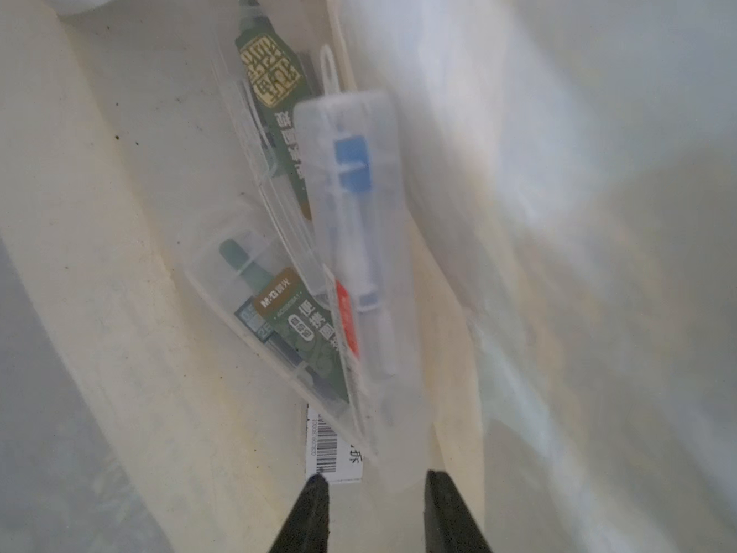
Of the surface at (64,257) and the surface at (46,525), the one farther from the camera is the surface at (64,257).
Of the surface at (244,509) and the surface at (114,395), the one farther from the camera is the surface at (244,509).
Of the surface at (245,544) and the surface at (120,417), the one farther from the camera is the surface at (245,544).
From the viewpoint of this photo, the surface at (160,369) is 17 centimetres away.
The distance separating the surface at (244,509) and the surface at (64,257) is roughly 14 centimetres.
